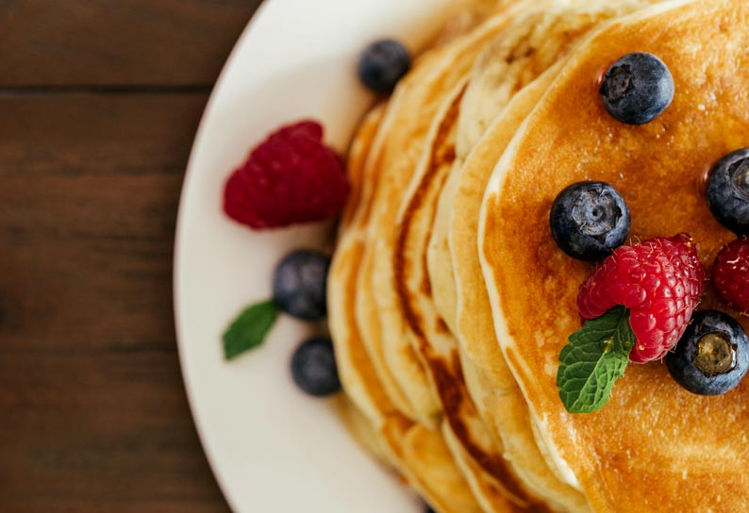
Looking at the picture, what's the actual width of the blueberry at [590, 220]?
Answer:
1.5 centimeters
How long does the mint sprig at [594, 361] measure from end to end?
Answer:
2.1 centimeters
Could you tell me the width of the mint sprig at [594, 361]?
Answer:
1.2 centimeters
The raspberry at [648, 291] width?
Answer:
1.8 centimeters
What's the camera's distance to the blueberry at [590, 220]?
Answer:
19.9 centimeters
